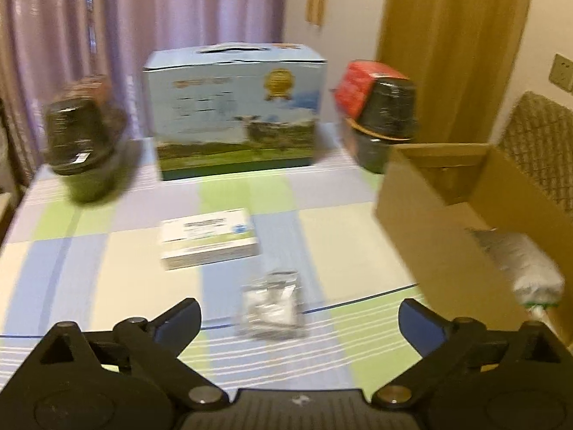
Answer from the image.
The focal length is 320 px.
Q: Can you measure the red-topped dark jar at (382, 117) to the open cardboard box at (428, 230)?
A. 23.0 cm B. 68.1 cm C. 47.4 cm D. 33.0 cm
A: A
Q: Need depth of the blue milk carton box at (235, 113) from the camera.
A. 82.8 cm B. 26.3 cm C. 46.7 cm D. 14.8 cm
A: C
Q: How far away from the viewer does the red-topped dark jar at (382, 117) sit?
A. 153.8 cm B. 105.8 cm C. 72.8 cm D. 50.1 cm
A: D
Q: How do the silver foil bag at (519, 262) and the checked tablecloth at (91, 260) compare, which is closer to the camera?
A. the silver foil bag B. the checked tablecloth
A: A
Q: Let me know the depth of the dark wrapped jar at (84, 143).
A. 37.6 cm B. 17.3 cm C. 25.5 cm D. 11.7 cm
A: A
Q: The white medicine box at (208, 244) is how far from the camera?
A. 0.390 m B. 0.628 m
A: A
